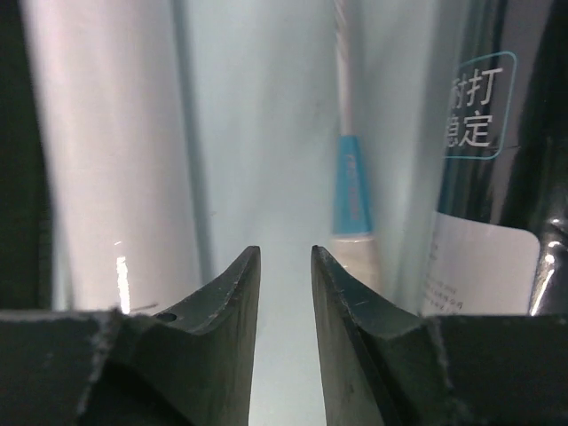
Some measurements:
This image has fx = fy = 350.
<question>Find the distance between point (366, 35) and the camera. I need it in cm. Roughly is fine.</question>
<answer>That's 17 centimeters.</answer>
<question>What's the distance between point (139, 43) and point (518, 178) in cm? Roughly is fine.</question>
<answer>About 21 centimeters apart.</answer>
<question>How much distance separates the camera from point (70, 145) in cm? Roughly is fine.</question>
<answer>Somewhere near 22 centimeters.</answer>
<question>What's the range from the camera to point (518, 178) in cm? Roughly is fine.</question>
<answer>Approximately 11 centimeters.</answer>
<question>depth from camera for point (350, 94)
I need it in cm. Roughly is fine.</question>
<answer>Estimated at 18 centimeters.</answer>
